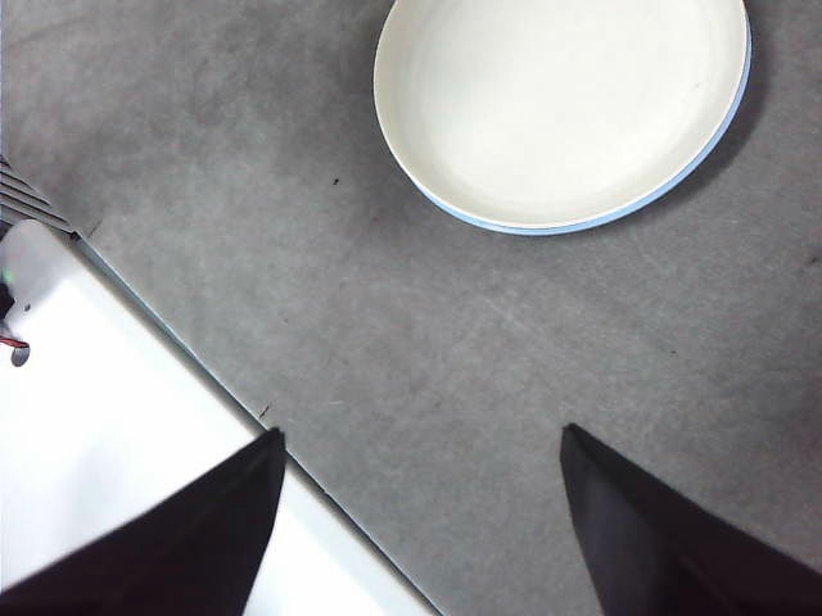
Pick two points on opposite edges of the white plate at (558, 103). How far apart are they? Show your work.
Actual size: about 19.4 cm
Edges: (378, 118), (732, 118)
Apparent size = 732 - 378 = 354 px
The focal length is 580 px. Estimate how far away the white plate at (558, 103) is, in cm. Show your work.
Depth = focal length * actual size / apparent size = 580 * 19.4 / 354 = 31.8 cm
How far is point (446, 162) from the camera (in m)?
0.354
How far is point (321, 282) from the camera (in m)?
0.371
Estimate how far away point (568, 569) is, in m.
0.284
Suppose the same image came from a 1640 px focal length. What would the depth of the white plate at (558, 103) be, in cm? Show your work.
Depth = focal length * actual size / apparent size = 1640 * 19.4 / 354 = 89.9 cm
